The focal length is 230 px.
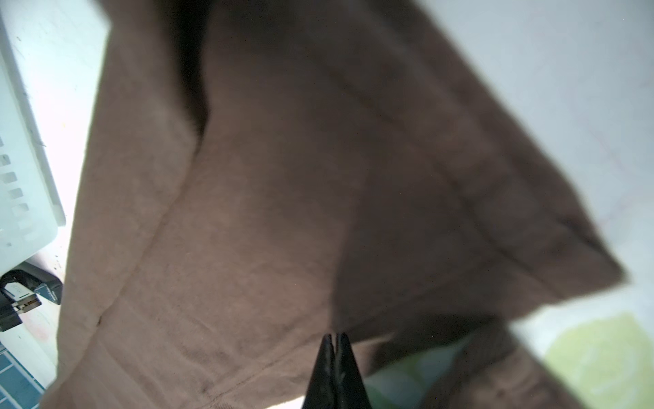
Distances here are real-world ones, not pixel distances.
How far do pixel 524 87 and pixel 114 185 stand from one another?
0.19 meters

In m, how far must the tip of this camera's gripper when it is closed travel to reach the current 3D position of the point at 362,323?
0.02

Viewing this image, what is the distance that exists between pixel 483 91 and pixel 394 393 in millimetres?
123

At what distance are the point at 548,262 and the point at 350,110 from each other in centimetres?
7.3

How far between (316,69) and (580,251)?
91 mm

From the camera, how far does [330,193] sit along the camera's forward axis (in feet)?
0.28

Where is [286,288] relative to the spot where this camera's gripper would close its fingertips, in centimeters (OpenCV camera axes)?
(-2.1, -1.6, 1.6)

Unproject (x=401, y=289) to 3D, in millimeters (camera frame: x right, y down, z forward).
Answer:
(27, 28, 89)

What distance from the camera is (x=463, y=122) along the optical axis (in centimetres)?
6.3

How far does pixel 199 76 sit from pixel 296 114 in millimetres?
42

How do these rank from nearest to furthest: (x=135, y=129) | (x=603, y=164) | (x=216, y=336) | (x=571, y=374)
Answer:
(x=603, y=164), (x=571, y=374), (x=135, y=129), (x=216, y=336)

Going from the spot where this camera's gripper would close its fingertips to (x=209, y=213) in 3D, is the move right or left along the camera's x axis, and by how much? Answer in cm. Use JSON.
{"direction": "left", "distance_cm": 5.5}

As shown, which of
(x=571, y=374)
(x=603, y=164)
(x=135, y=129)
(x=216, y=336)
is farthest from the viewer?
(x=216, y=336)

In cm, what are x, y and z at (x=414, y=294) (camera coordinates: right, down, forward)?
(3.2, 3.0, 8.8)

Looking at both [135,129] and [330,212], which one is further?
[135,129]

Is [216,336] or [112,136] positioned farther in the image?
[216,336]

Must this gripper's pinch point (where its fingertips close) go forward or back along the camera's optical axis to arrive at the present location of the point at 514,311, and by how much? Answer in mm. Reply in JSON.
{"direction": "back", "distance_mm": 18}

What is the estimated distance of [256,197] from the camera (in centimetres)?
9.6

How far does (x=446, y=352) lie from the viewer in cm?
9.2

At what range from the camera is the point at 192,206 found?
108mm

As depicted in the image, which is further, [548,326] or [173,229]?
[173,229]

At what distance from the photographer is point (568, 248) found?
0.06 m

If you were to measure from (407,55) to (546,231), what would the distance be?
0.199 feet

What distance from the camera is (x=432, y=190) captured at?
0.07 metres

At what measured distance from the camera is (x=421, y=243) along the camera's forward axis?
0.08 metres

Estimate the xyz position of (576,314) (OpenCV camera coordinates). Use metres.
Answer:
(0.075, 0.029, 0.070)

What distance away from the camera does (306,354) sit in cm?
12.2
